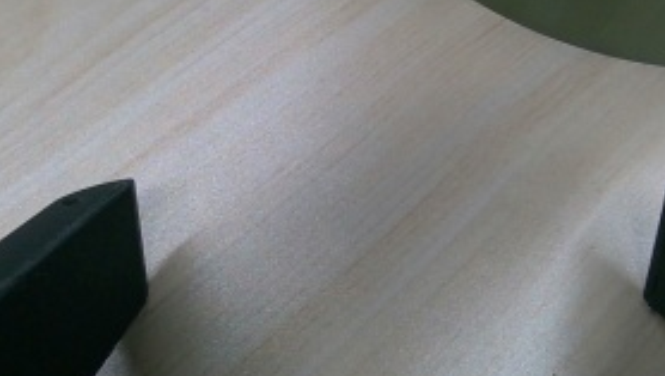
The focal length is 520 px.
**Question:** How far away from the viewer does point (615, 298) sit?
**Answer:** Approx. 96 mm.

**Question:** Find the depth of point (84, 183).
**Answer:** Approx. 108 mm.

**Question:** Report the point-to-point distance between point (209, 149) and point (84, 183).
**Answer:** Approx. 26 mm.

**Question:** Is point (197, 271) more in the foreground than point (355, 51)? Answer yes or no.
**Answer:** Yes.

